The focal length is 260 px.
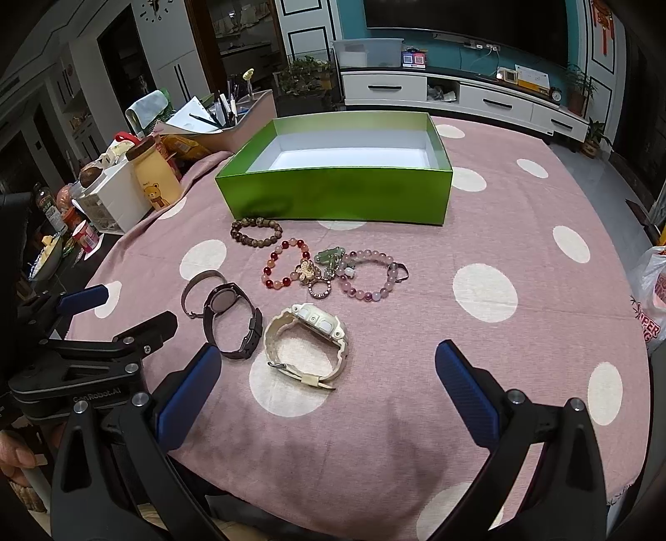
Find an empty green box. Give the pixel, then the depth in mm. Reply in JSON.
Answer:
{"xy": [334, 195], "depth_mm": 274}

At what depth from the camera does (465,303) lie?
214 millimetres

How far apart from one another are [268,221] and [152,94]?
59.4 cm

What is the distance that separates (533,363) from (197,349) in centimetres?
31.8

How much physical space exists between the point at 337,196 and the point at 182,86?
9.760 ft

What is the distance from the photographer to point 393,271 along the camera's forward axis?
9.48 inches

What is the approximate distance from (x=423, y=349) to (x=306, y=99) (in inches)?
71.82

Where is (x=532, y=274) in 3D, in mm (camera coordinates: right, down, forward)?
(223, 4, 217)

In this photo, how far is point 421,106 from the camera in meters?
1.47

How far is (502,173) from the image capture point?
0.33m

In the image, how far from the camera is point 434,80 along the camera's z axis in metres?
1.35

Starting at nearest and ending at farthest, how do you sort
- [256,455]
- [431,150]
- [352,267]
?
[256,455]
[352,267]
[431,150]

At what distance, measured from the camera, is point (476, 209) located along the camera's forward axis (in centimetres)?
28.8

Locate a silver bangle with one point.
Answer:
(202, 291)

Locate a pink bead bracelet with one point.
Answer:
(371,274)

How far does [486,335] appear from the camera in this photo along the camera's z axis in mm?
191

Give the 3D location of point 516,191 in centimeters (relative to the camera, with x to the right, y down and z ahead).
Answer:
(28.9, -12.2, 30.4)

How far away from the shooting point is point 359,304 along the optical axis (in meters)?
0.23

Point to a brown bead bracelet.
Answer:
(257, 228)

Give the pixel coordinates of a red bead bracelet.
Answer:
[286,262]

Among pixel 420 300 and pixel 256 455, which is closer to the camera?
pixel 256 455

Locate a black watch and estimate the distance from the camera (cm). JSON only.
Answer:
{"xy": [233, 321], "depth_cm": 23.8}

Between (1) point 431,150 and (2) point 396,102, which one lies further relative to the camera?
(2) point 396,102
